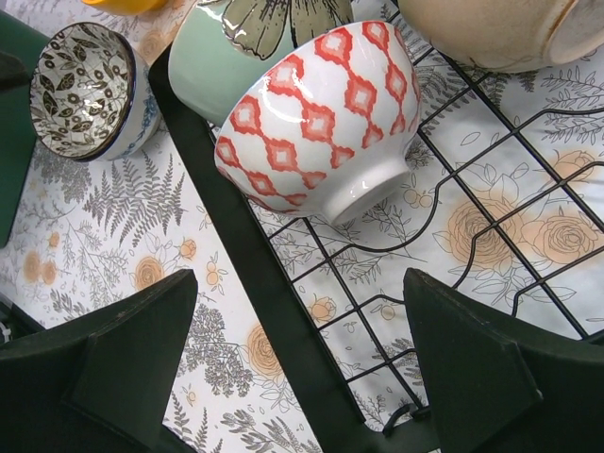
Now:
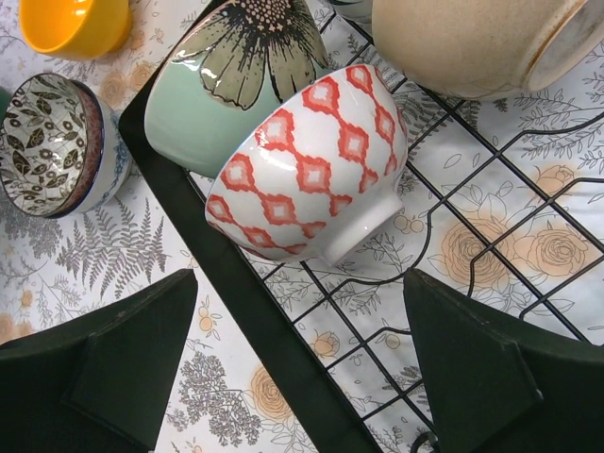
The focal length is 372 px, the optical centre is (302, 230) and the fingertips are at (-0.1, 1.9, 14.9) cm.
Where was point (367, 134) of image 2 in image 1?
[376, 89]
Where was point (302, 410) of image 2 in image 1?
[292, 370]
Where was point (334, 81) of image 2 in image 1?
[349, 33]
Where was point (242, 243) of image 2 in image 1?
[246, 190]
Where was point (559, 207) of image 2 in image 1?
[573, 192]
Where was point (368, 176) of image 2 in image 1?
[372, 131]
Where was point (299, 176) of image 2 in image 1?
[303, 123]
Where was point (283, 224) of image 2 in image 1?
[285, 171]
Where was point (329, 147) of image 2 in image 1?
[336, 97]
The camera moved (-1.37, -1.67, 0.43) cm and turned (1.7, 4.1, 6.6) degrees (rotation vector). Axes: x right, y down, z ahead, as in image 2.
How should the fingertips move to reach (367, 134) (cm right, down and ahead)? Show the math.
Match in image 1: (376, 89)
Lens distortion: small
With the camera's turn undone = (376, 89) rotated by (-1.7, -4.1, -6.6) degrees = (332, 97)
Disparity in y = 97 − 134 = -37 px
Pixels from centre = 97 − 230 = -133 px
Depth = (focal length × move down − pixels from centre × move ahead) / disparity = (372 × (-1.67) − (-133) × 0.43) / (-37) = (-621.24 − (-57.19)) / (-37) = -564.05 / (-37) = 15.2 cm
Right of the camera = (x − centre x) × depth / focal length = (367 − 302) × 15.2 / 372 = 2.7 cm
Down from the camera = (y − centre y) × depth / focal length = (134 − 230) × 15.2 / 372 = -3.9 cm
Offset = (right, down, depth) − fingertips = (2.7, -3.9, 15.2) − (-0.1, 1.9, 14.9) = (2.8, -5.8, 0.3) cm
Is that point where the fingertips would close? no
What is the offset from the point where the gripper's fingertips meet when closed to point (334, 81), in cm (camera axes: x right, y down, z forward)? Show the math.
Match in image 1: (349, 33)
Lens distortion: small
With the camera's turn undone = (349, 33) rotated by (-1.7, -4.1, -6.6) degrees = (300, 45)
Disparity in y = 45 − 81 = -36 px
Pixels from centre = 45 − 230 = -185 px
Depth = (focal length × move down − pixels from centre × move ahead) / disparity = (372 × (-1.67) − (-185) × 0.43) / (-36) = (-621.24 − (-79.55)) / (-36) = -541.69 / (-36) = 15.0 cm
Right of the camera = (x − centre x) × depth / focal length = (334 − 302) × 15.0 / 372 = 1.3 cm
Down from the camera = (y − centre y) × depth / focal length = (81 − 230) × 15.0 / 372 = -6.0 cm
Offset = (right, down, depth) − fingertips = (1.3, -6.0, 15.0) − (-0.1, 1.9, 14.9) = (1.4, -7.9, 0.1) cm
Is that point where the fingertips would close? no
